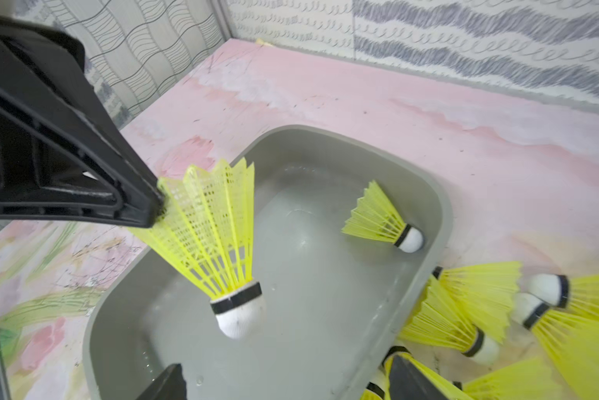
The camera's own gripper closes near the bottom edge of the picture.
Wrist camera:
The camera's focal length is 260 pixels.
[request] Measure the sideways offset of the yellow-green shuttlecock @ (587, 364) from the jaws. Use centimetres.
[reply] right: 20.6
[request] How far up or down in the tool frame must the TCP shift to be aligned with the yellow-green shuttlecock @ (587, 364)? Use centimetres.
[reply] down: 7.0
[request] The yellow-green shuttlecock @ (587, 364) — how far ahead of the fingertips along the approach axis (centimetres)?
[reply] 5.9
